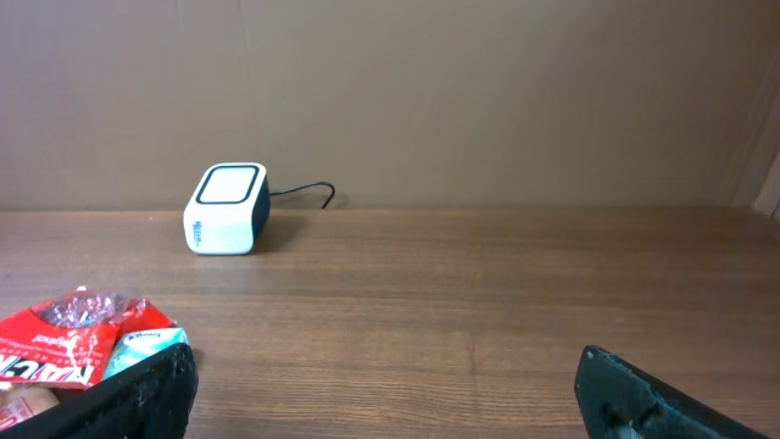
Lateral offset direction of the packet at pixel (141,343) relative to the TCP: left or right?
left

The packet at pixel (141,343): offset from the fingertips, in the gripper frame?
19.9 cm to the left; 15.3 cm down; 17.4 cm forward

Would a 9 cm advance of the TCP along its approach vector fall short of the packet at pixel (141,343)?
yes

